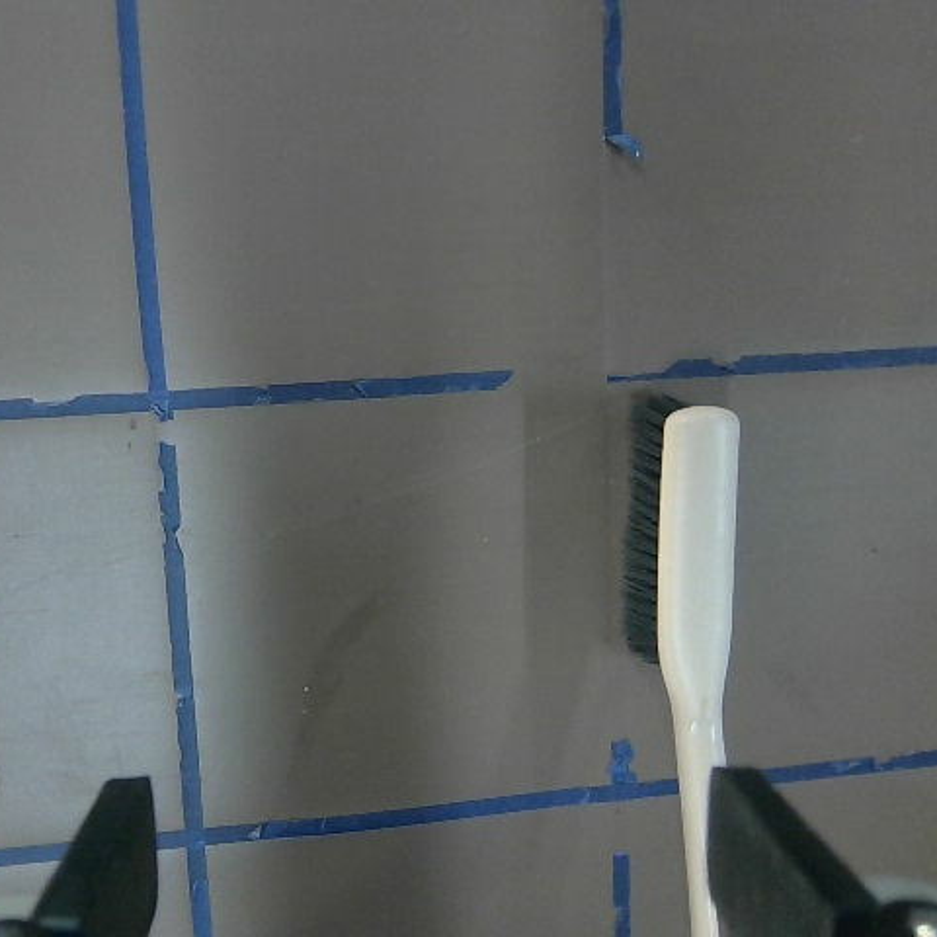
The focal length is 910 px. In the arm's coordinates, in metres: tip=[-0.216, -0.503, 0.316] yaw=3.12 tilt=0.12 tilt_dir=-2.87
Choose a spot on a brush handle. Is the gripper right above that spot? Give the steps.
Brush handle: at (703, 434)
Spot straight below the gripper: (315, 532)
Error right in the image ≈ 0.189 m
Error up in the image ≈ 0.050 m
Image right, in the arm's axes = (cos(yaw), sin(yaw)) = (cos(3.12), sin(3.12)) = (-1.000, 0.022)
Image up, in the arm's axes = (-sin(yaw), cos(yaw)) = (-0.022, -1.000)
Move = error right × image right + error up × image up = 0.189 × (-1.000, 0.022) + 0.050 × (-0.022, -1.000) = (-0.190, -0.046) m
Target = tip + move = (-0.216, -0.503) + (-0.190, -0.046) = (-0.406, -0.549) m
Distance to move = √((-0.190)² + (-0.046)²) = 0.195 m
Lined up (within 0.02 m)? 0.195 ≥ 0.02, so no
